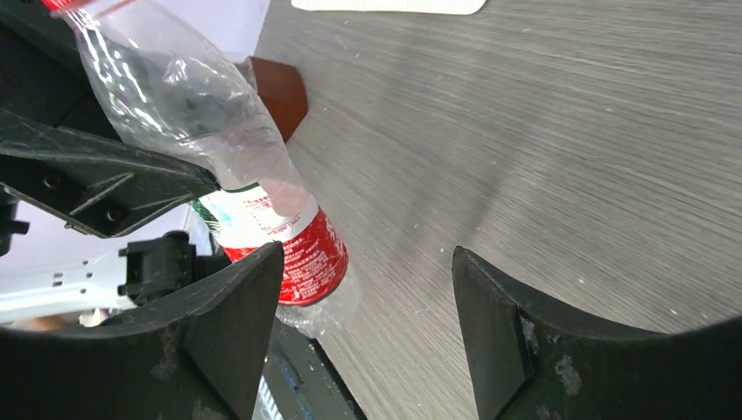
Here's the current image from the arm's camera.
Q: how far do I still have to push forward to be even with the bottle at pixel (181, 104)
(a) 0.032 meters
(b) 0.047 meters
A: b
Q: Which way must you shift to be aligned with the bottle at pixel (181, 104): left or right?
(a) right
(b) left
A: b
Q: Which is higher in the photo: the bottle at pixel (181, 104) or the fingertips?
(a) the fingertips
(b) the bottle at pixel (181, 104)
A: b
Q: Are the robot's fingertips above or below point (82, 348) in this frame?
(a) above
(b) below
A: a
